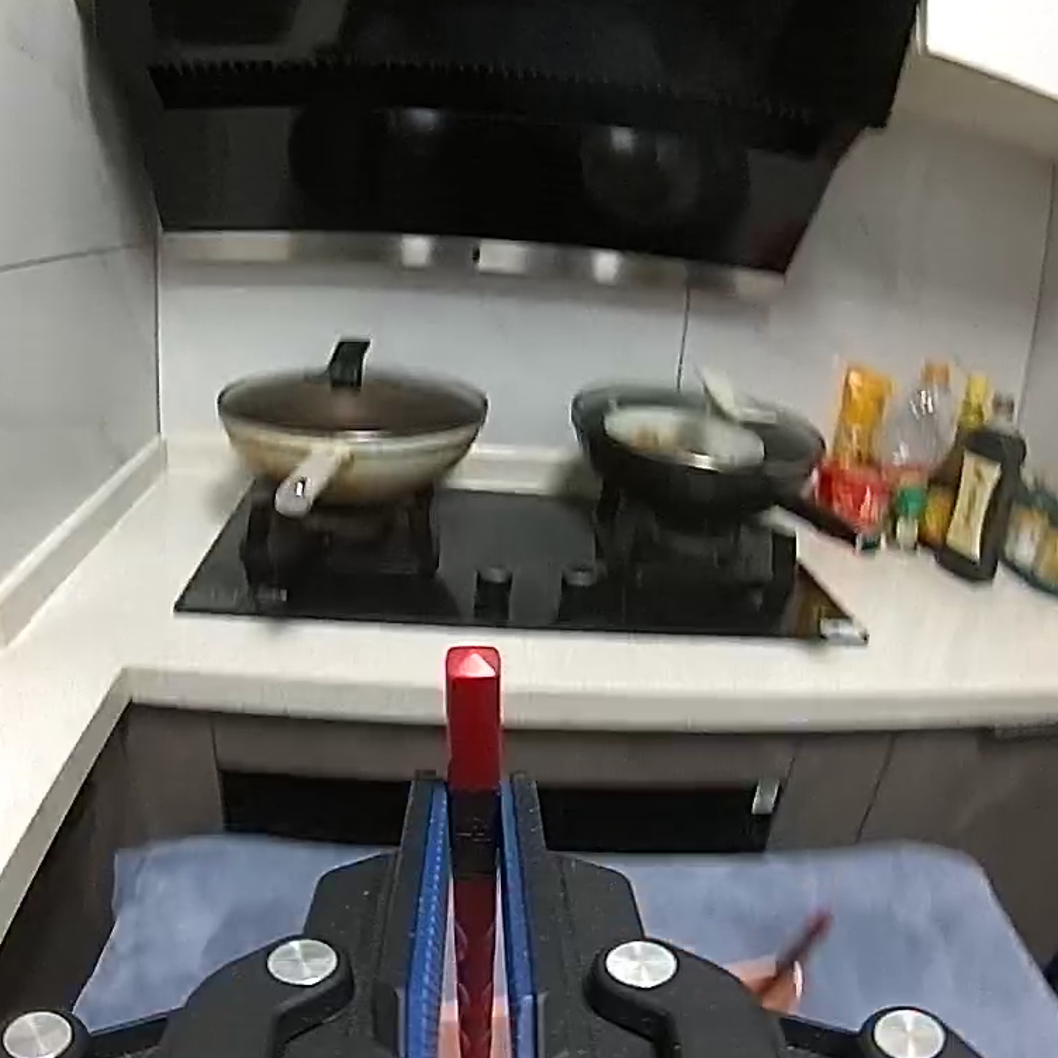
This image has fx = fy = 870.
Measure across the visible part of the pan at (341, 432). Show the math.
Physical size ≈ 17.8 cm
Edge pixels: (332, 356), (388, 499)
Apparent size = √((388 - 332)² + (499 - 356)²) = 154 px
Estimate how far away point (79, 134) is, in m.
0.821
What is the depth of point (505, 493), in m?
1.278
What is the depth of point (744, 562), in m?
1.052
